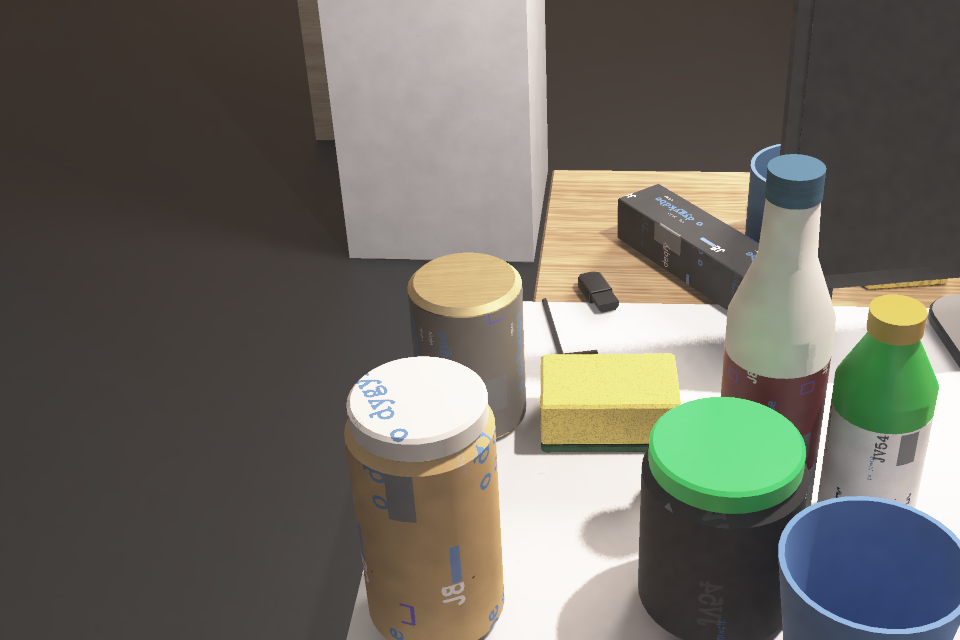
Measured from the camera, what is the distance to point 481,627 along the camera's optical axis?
69.1cm

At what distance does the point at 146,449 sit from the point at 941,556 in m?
1.48

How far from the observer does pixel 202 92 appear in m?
2.99

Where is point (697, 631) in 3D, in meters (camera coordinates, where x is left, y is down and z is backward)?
(-0.118, 0.168, -0.678)

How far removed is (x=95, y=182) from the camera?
2634 millimetres

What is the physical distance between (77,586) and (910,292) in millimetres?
1177

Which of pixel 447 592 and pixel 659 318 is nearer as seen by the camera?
pixel 447 592

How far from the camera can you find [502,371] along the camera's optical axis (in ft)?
2.67

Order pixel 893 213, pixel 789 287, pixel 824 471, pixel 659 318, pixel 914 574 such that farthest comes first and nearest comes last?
pixel 659 318, pixel 893 213, pixel 824 471, pixel 789 287, pixel 914 574

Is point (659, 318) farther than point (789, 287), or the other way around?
point (659, 318)

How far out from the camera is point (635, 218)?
1.02 m

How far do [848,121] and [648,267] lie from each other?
0.936 ft

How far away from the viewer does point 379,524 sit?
643 mm

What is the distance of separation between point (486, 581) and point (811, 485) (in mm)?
217

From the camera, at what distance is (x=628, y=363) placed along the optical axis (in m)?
0.84

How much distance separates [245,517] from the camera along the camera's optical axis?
5.787 ft

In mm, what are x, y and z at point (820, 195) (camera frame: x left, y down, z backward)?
(-178, -65, -655)
